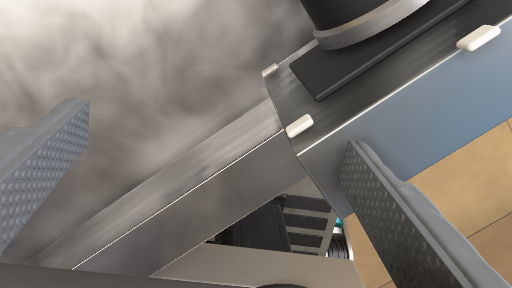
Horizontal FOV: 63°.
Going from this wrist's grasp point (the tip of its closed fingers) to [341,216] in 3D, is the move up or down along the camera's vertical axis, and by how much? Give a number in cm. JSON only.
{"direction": "down", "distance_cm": 4.1}

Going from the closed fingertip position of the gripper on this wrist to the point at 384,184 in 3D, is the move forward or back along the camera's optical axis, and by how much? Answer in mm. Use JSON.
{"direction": "back", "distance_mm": 41}

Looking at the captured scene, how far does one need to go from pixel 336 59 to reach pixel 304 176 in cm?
11.9

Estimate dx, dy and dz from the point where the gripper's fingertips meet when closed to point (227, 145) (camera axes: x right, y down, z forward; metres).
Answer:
(-0.009, 0.002, 0.176)

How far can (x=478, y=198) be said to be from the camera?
157.3 centimetres

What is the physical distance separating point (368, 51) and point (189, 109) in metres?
0.23

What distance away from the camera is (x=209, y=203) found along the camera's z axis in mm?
356

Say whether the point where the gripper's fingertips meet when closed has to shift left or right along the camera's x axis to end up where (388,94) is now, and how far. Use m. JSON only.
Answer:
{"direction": "right", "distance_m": 0.083}

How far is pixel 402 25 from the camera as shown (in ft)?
0.81

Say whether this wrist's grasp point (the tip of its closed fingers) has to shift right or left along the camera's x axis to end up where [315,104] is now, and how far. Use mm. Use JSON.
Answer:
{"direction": "right", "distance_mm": 54}

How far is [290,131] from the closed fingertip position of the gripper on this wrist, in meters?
0.04

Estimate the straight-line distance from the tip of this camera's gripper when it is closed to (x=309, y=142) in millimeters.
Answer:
46

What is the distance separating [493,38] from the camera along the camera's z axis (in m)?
0.20

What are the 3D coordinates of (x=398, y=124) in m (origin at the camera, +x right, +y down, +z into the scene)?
(0.073, -0.010, 0.211)

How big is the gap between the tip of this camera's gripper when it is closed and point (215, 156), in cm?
17.3

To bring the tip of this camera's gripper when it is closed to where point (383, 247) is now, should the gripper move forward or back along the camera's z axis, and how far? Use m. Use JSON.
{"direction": "back", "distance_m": 0.051}

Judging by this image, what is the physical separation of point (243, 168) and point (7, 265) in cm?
27.6

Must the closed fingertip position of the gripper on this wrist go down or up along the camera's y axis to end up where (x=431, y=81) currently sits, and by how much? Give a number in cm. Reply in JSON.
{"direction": "up", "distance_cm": 3.0}

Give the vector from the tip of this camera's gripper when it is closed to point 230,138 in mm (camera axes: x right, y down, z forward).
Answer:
(-7, -5, 187)

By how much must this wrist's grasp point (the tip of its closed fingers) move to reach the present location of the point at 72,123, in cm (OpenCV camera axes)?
(-5.8, -0.8, -3.6)
